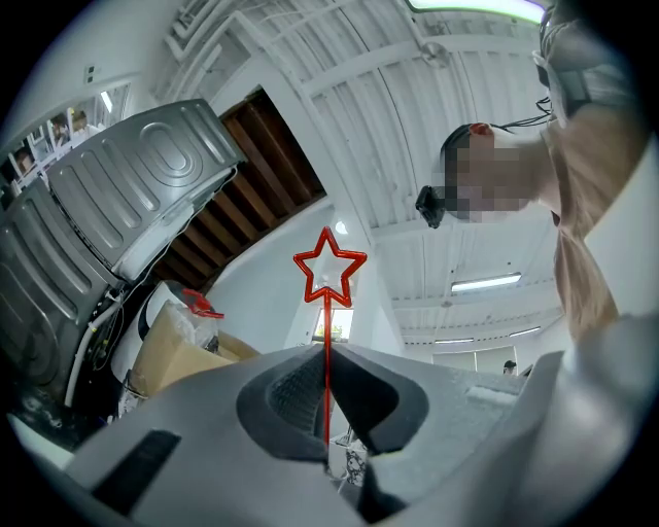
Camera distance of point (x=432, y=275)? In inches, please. Looks like 92.5 inches.
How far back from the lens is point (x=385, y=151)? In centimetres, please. 126.6 centimetres.
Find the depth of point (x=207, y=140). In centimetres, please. Around 52.7 centimetres.
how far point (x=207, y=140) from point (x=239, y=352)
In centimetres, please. I get 120.5 centimetres.
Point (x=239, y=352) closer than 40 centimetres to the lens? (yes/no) no
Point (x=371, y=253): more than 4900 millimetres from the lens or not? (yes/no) no
